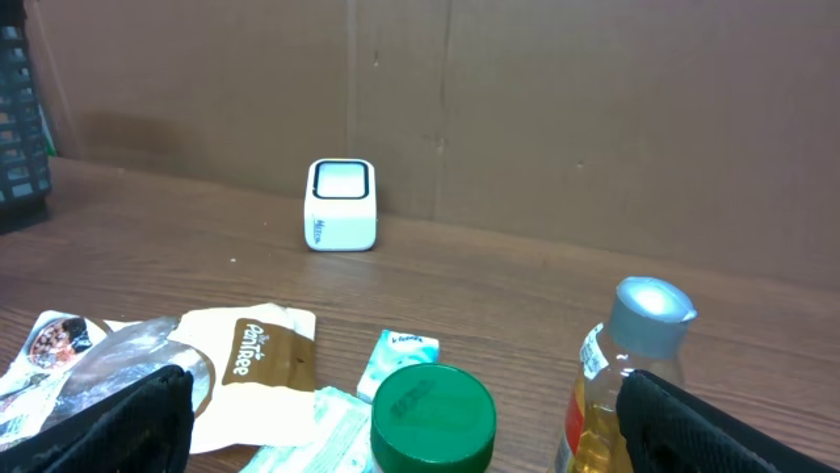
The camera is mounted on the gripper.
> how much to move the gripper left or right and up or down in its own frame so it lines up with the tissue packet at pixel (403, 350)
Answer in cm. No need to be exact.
It's 1 centimetre to the left and 16 centimetres down.
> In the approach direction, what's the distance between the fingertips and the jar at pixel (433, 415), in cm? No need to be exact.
9 centimetres.
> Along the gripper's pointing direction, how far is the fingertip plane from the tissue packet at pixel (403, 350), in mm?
202 millimetres.
